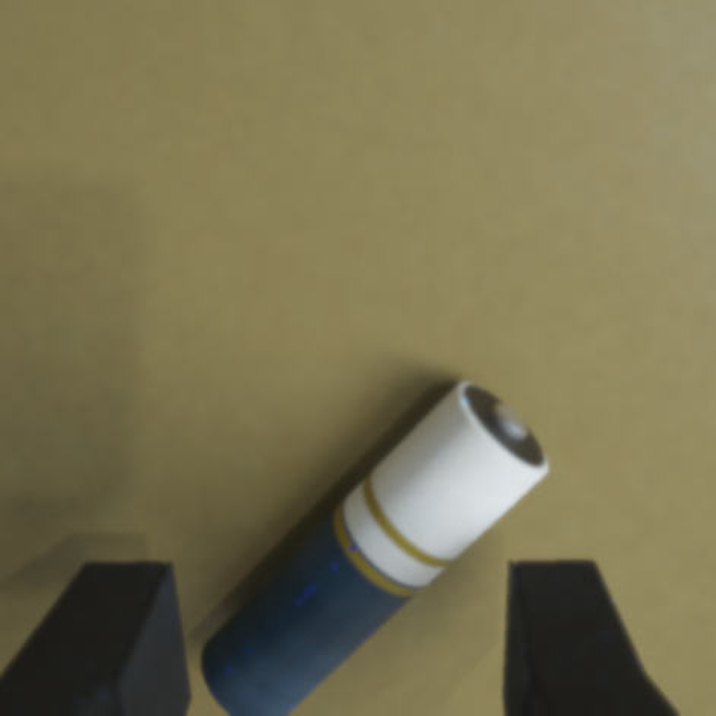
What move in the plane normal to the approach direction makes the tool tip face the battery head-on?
Needs 0.003 metres to the right and 0.008 metres up to point at the battery.
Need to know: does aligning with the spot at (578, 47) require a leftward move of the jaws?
No.
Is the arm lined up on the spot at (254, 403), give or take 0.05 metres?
Yes.
